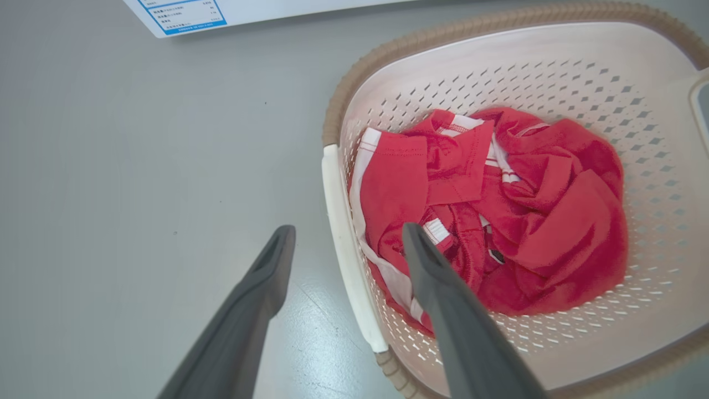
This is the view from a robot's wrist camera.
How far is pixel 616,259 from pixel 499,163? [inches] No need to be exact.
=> 5
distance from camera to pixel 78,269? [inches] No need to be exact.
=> 9
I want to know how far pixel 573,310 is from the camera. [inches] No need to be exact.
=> 8
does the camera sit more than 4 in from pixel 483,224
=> yep
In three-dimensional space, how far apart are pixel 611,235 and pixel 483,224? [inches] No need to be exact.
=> 4
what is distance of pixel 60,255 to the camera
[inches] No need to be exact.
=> 9
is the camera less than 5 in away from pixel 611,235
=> nope
